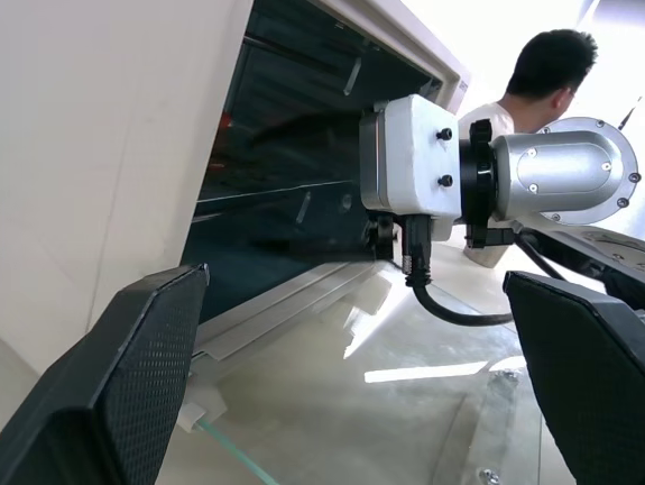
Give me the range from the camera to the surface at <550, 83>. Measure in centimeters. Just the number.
106.1

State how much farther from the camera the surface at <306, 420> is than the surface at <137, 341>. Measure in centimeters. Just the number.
15.6

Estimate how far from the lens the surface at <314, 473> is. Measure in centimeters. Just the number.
19.6

